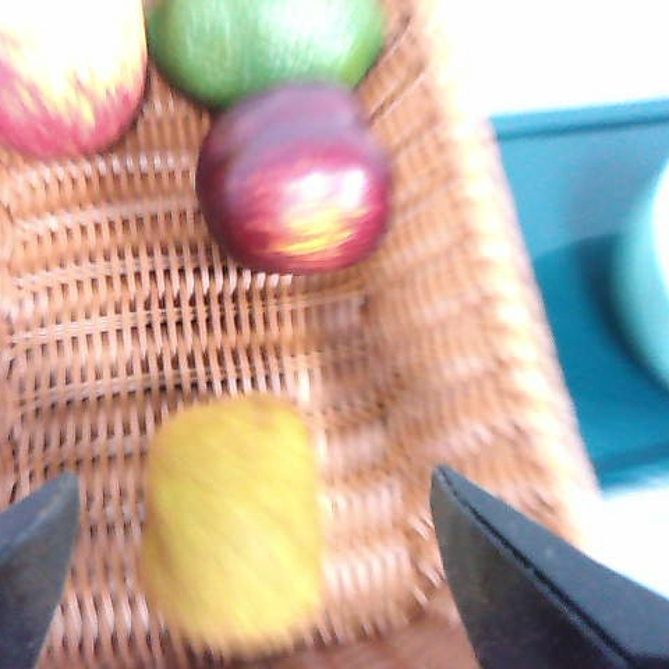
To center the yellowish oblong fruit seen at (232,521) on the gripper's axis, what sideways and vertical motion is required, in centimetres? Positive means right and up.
[-0.8, -3.3]
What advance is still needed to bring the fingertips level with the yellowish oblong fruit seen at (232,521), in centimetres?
3.3
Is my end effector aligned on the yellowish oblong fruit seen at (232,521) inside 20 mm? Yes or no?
No.
